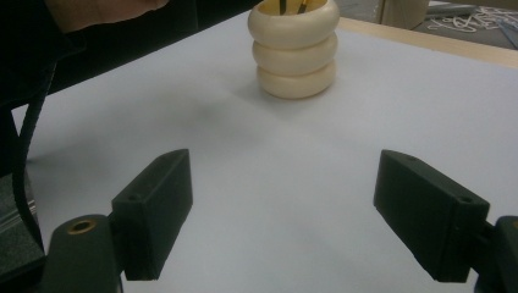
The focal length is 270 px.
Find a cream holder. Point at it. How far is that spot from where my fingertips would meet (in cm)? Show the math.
Where the fingertips would meet: at (279, 161), depth ≈ 11.2 cm
Cream holder: at (296, 44), depth ≈ 27.8 cm
Forward = object depth − fingertip depth = 27.8 − 11.2 = 16.6 cm
Right of the fingertips ≈ 3.1 cm
Down from the fingertips ≈ -11.3 cm
Straight-line distance = √(forward² + right² + down²) = √(16.6² + 3.1² + (-11.3)²) = 20.3 cm
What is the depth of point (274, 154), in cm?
26.9
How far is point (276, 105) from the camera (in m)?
0.328
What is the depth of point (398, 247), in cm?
18.7
